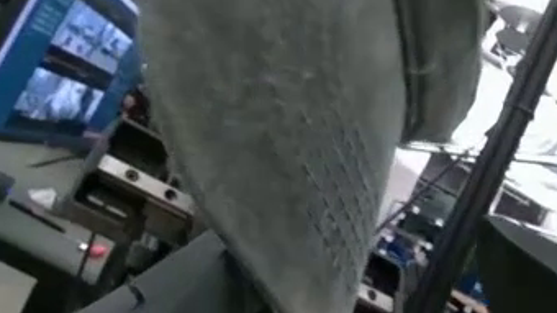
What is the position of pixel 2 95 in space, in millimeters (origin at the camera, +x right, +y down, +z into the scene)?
(-529, -117, 1046)

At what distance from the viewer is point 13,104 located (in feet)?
3.60

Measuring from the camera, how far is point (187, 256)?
0.282ft

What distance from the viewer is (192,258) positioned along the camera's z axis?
8.7cm

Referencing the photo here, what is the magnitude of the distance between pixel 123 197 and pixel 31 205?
106.8cm

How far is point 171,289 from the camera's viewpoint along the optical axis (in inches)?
2.97

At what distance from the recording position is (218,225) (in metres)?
0.09

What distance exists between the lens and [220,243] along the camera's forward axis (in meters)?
0.10

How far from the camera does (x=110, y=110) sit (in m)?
1.59

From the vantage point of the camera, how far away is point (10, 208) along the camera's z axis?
114.0cm

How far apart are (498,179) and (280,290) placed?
2.024ft

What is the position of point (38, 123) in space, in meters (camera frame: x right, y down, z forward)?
(-0.543, -0.075, 1.234)

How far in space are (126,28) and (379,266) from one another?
48.90 inches

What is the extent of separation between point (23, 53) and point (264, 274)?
42.32 inches

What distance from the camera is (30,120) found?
1193 millimetres

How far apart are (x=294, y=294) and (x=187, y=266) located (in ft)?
0.10

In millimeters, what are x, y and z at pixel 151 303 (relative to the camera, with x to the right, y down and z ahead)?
(-16, 19, 71)

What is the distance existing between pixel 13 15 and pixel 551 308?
106.5 cm
